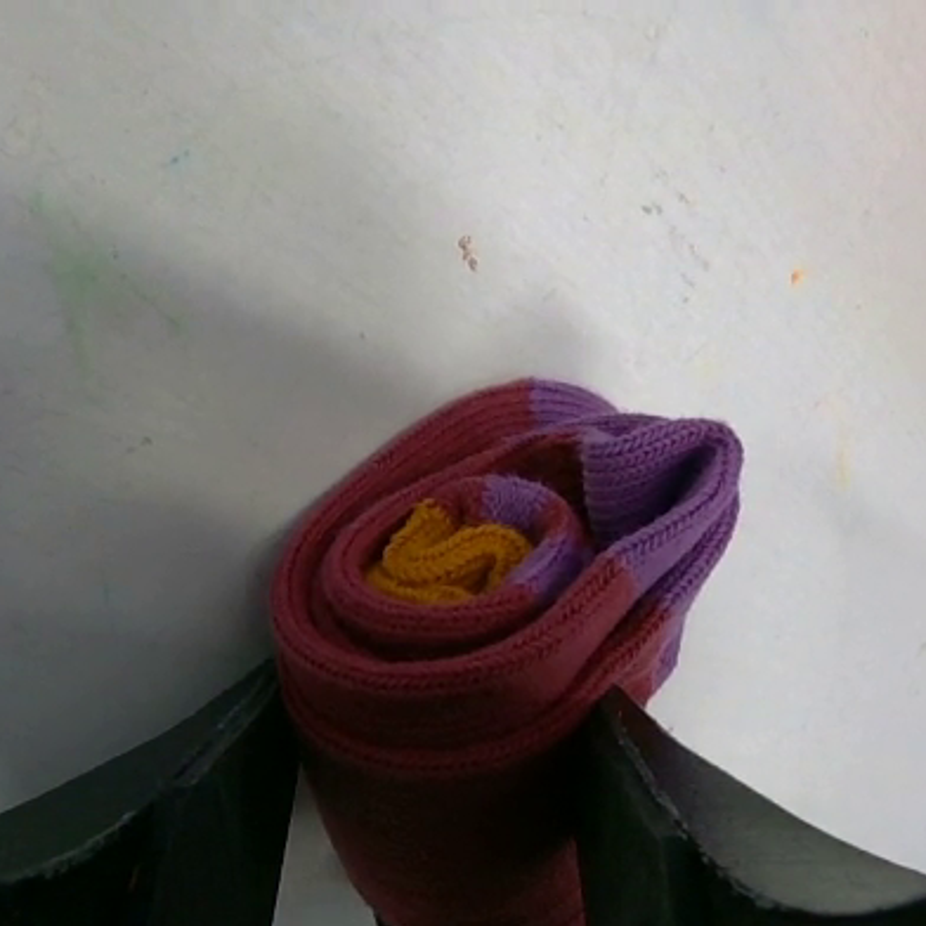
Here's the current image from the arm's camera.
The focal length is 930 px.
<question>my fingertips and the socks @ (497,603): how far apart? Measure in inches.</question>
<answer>1.3</answer>
